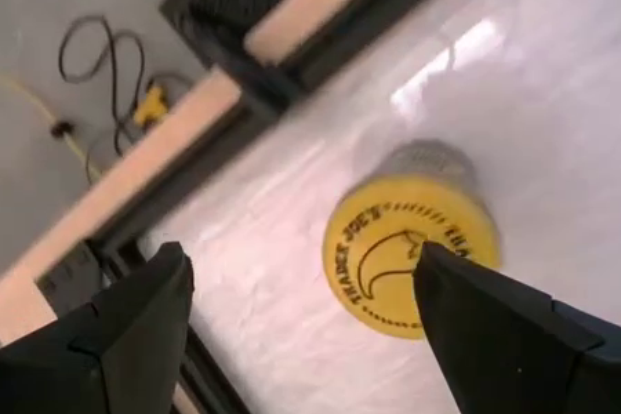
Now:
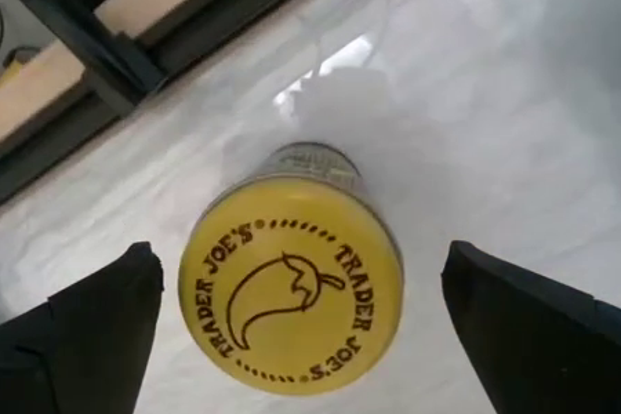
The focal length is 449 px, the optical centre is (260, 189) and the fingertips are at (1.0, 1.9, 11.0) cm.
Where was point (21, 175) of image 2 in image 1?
[192, 181]
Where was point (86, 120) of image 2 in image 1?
[241, 132]
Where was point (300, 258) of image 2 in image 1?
[417, 233]
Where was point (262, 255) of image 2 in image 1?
[388, 229]
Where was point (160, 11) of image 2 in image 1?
[300, 34]
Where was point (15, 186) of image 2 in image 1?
[188, 190]
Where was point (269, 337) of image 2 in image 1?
[390, 291]
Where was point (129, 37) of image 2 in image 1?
[275, 62]
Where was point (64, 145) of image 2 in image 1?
[224, 154]
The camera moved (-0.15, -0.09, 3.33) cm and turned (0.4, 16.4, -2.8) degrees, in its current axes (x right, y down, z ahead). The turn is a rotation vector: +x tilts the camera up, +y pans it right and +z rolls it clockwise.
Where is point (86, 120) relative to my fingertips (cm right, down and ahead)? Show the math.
In image 1: (241, 132)
Lens distortion: small
Corrected for the turn = (241, 132) rotated by (-0.4, -16.4, 2.8) degrees = (110, 128)
Disparity in x = 110 - 86 = 24 px
Pixels from centre = 110 - 260 = -150 px
Depth = (focal length · move right - pixels from centre · move ahead) / disparity = (449 · (-0.15) - (-150) · 3.33) / 24 = (-67.35 - (-499.5)) / 24 = 432.15 / 24 = 18.0 cm
Right of the camera = (x - centre x) · depth / focal length = (86 - 260) · 18.0 / 449 = -7.0 cm
Down from the camera = (y - centre y) · depth / focal length = (120 - 189) · 18.0 / 449 = -2.8 cm
Offset = (right, down, depth) - fingertips = (-7.0, -2.8, 18.0) - (1.0, 1.9, 11.0) = (-8.0, -4.7, 7.0) cm
Between the fingers? no
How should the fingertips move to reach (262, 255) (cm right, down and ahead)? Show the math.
In image 1: (388, 229)
Lens distortion: small
Corrected for the turn = (388, 229) rotated by (-0.4, -16.4, 2.8) degrees = (254, 234)
Disparity in y = 234 - 255 = -21 px
Pixels from centre = 234 - 189 = 45 px
Depth = (focal length · move down - pixels from centre · move ahead) / disparity = (449 · (-0.09) - 45 · 3.33) / (-21) = (-40.41 - 149.85) / (-21) = -190.26 / (-21) = 9.1 cm
Right of the camera = (x - centre x) · depth / focal length = (262 - 260) · 9.1 / 449 = 0.0 cm
Down from the camera = (y - centre y) · depth / focal length = (255 - 189) · 9.1 / 449 = 1.3 cm
Offset = (right, down, depth) - fingertips = (0.0, 1.3, 9.1) - (1.0, 1.9, 11.0) = (-1.0, -0.6, -1.9) cm
Between the fingers? maybe
